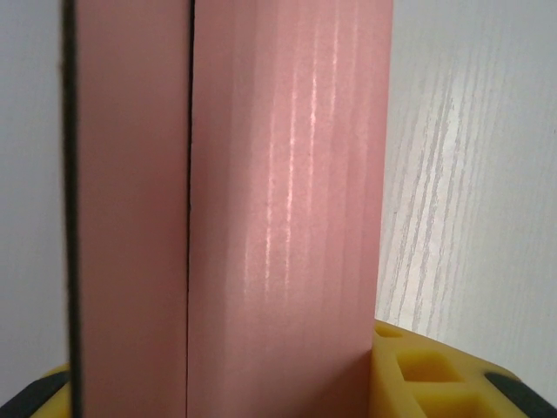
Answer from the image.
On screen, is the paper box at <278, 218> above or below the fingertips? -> above
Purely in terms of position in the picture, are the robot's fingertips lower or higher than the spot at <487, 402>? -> higher
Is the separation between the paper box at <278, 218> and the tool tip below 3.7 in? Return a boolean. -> true
